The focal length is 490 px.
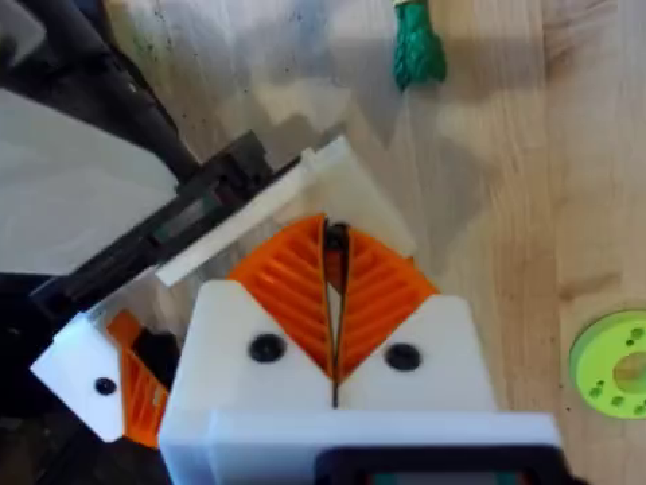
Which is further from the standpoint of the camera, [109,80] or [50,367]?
[50,367]

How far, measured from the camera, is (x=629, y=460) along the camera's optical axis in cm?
42.6

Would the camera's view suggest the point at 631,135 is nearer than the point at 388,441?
No

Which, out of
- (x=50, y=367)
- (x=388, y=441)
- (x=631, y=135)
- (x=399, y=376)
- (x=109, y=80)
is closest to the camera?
(x=388, y=441)

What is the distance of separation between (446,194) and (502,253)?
6.4cm

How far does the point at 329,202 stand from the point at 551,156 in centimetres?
23.2

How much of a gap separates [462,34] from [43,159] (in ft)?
0.92

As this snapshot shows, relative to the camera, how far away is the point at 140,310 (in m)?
0.24

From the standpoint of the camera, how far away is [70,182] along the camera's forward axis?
0.494 ft

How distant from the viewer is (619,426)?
41.6 cm

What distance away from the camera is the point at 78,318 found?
21.9cm

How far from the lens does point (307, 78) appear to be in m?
0.34

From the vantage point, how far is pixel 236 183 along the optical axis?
0.18m

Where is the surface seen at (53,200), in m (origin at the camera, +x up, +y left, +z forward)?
(0.013, 0.084, 0.152)

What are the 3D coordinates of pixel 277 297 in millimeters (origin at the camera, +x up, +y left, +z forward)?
(-18, 15, 163)

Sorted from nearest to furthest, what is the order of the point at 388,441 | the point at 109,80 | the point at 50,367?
the point at 388,441 < the point at 109,80 < the point at 50,367

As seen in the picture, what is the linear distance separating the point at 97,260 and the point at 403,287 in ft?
0.37

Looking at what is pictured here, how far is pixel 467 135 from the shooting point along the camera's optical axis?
349 mm

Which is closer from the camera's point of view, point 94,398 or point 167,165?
point 167,165

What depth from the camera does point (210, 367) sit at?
0.13 metres

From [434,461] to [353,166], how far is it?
11.7 centimetres

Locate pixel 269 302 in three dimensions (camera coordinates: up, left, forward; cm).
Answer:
(-1.9, 1.7, 15.7)

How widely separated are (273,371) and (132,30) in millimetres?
307
